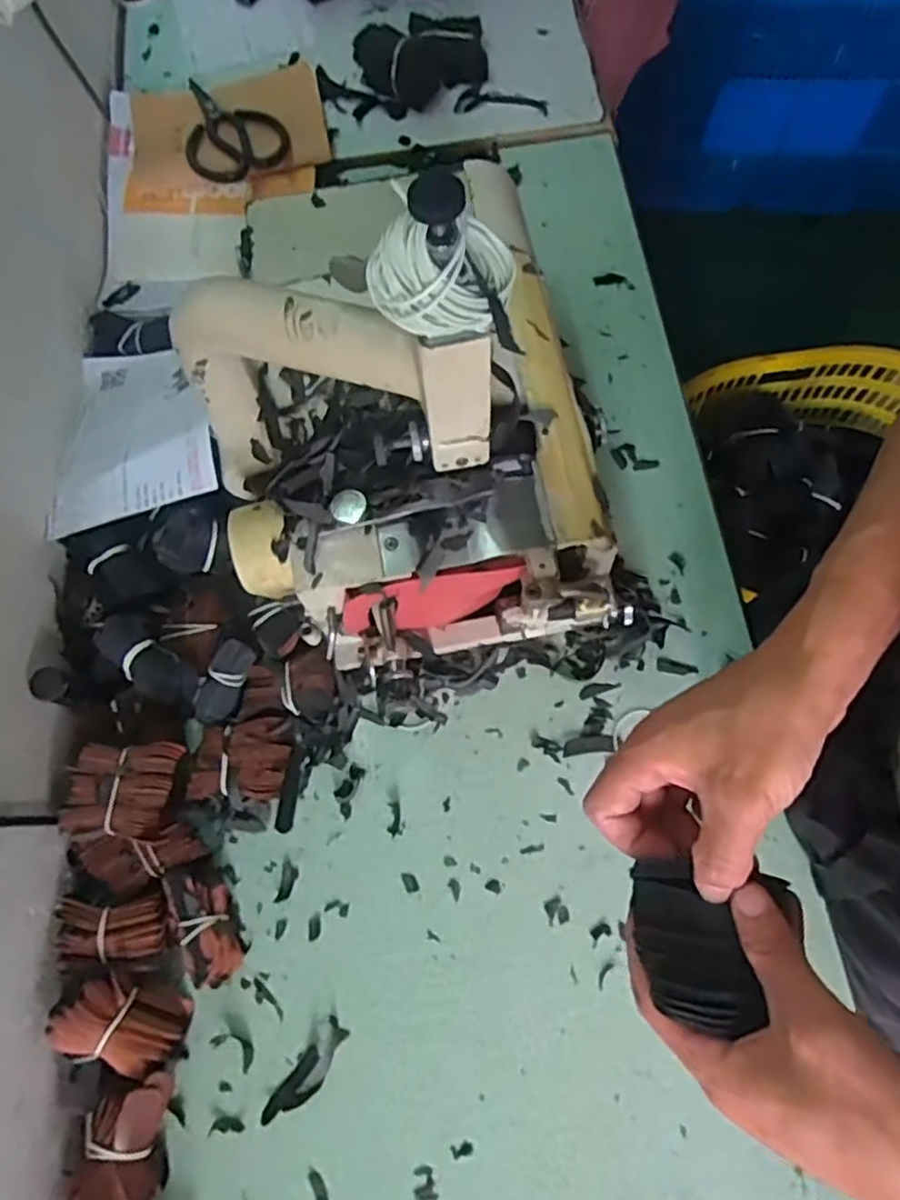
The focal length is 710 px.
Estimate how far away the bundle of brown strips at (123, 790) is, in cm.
53.0
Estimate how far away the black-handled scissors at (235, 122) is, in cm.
76.0
